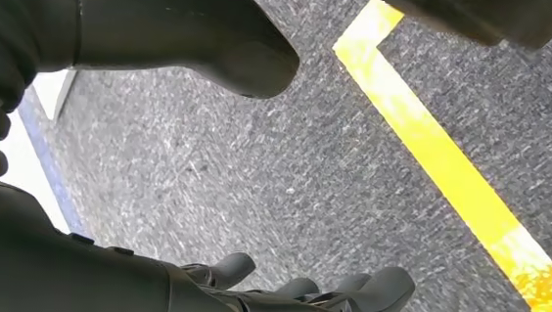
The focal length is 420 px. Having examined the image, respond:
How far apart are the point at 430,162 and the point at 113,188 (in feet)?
3.065

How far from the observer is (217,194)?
913mm

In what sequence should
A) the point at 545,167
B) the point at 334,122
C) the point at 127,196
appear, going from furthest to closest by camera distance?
the point at 127,196 > the point at 334,122 > the point at 545,167

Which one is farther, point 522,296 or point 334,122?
point 334,122

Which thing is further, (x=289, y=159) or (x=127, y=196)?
(x=127, y=196)

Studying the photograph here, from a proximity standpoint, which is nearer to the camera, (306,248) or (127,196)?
(306,248)

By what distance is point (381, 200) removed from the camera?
64.6cm

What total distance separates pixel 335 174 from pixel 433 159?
0.173 metres

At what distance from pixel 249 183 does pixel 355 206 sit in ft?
0.818

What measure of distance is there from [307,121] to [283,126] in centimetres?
5.7

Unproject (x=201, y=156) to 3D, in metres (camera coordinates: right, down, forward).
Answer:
(-0.164, 0.003, 0.945)

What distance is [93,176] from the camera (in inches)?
51.37

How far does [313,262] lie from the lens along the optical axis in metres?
0.741

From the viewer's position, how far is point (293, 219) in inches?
30.40

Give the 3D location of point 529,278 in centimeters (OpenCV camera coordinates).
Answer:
(32.0, 15.4, 50.5)

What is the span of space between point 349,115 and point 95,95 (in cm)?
87.6

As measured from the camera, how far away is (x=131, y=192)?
3.794 feet

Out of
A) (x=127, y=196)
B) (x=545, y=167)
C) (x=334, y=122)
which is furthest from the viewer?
(x=127, y=196)

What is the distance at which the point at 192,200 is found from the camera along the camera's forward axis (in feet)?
3.199

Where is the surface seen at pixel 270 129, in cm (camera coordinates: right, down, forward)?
(-0.9, -4.9, 80.0)

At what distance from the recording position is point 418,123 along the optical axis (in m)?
0.598

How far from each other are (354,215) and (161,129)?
0.565 m

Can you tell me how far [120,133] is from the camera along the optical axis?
1.177 metres
